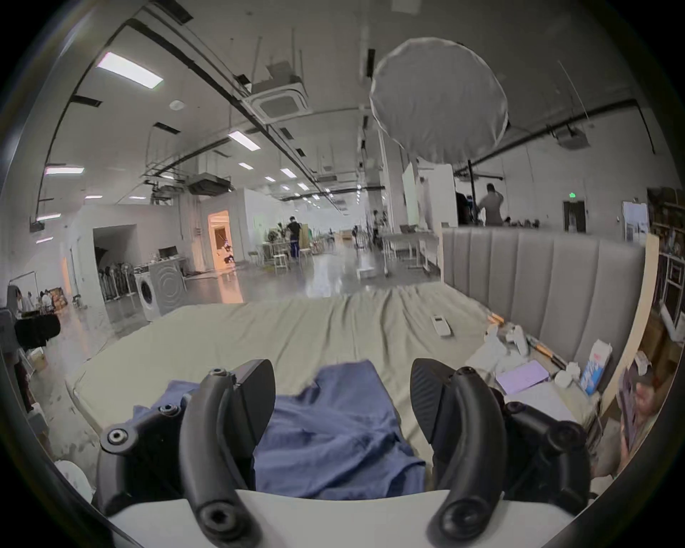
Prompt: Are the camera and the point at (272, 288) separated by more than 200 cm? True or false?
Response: True

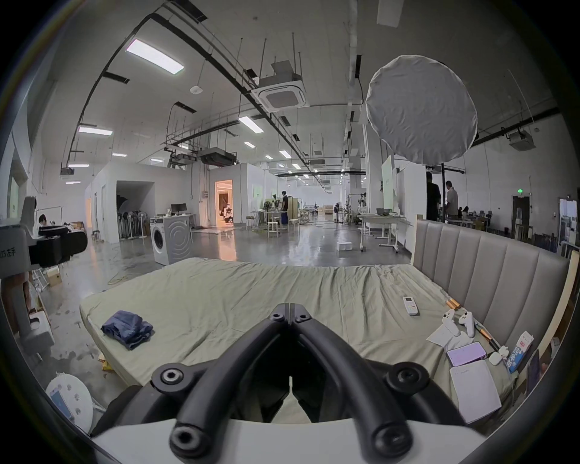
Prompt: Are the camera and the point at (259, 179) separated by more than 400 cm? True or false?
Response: True

